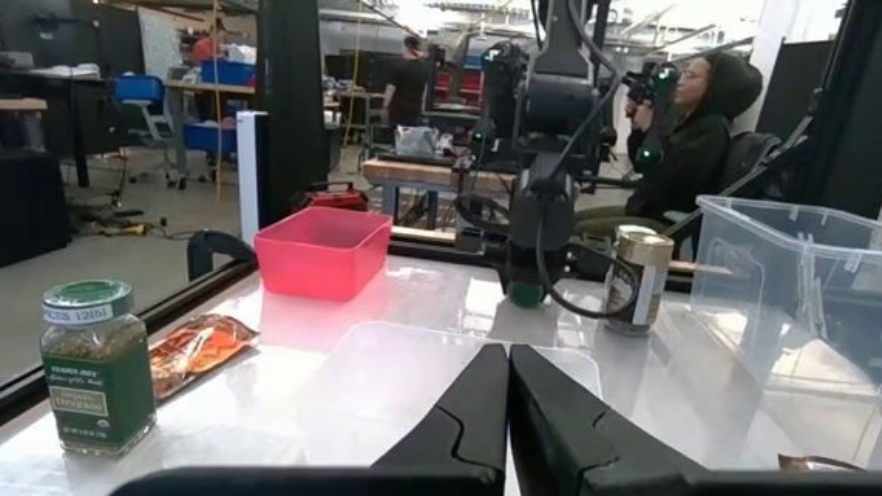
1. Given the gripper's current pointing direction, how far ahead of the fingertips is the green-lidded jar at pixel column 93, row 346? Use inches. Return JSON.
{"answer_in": 6.7}
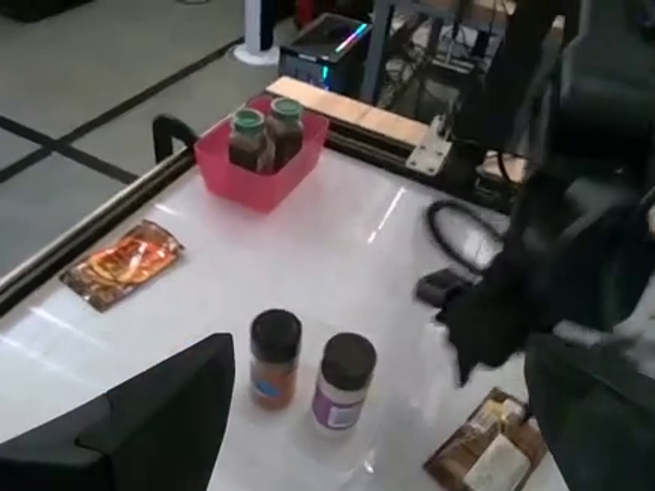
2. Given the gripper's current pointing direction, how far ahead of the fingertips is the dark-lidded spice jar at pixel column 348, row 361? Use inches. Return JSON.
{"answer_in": 9.8}
